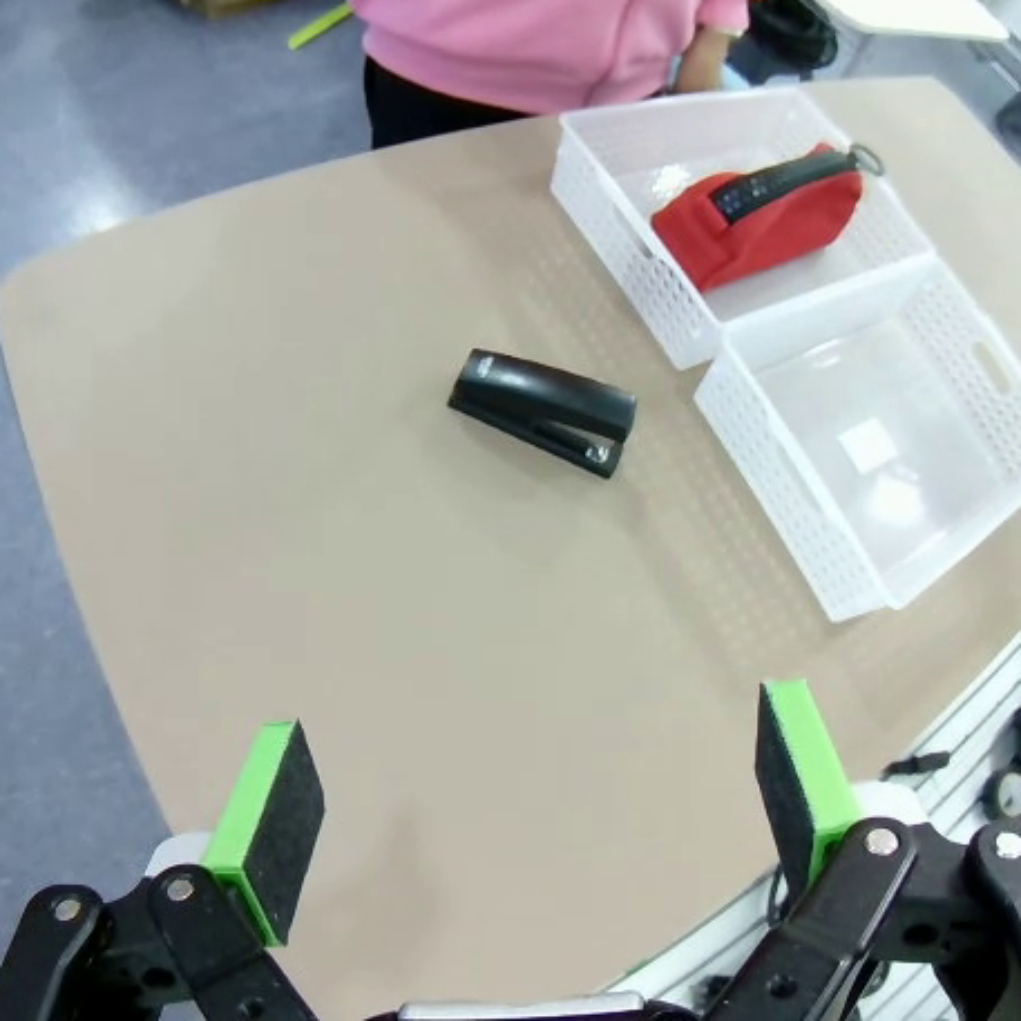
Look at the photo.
The longest side of the stapler is approximately 4 inches.
The distance of the stapler seen at (544, 409) from the pouch seen at (758, 211) is about 9 inches.
The stapler has a depth from the camera of 20 inches.
